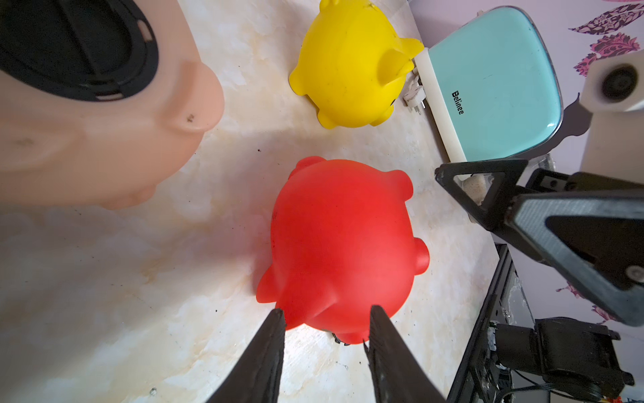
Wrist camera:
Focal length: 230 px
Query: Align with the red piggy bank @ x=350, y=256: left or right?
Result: right
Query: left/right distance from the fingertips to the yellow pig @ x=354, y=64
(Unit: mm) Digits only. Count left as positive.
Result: -27
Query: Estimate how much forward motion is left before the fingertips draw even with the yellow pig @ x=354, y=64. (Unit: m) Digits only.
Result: 0.165
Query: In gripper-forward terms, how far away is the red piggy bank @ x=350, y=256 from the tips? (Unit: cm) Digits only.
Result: 3.3
